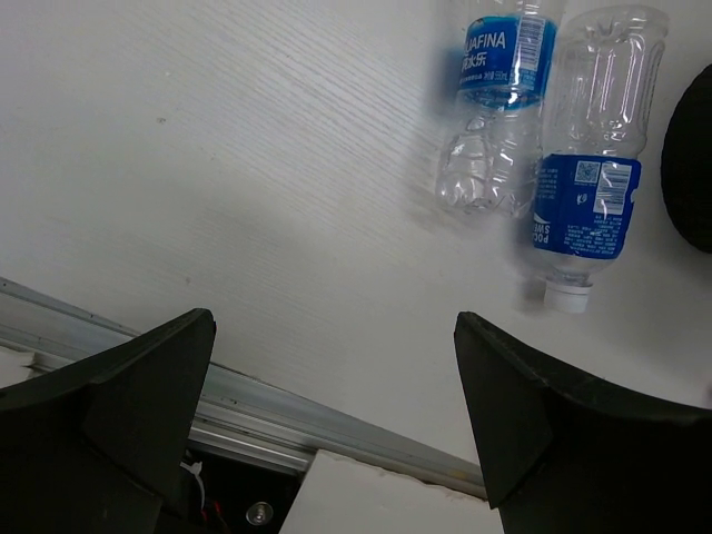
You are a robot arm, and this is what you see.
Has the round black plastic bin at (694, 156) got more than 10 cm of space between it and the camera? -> yes
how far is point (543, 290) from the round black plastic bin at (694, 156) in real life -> 15.5 cm
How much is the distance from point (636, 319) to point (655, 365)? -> 5.5 cm
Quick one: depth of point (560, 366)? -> 9.4 cm
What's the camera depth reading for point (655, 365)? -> 40.9 cm
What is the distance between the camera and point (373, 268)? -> 32.3 cm
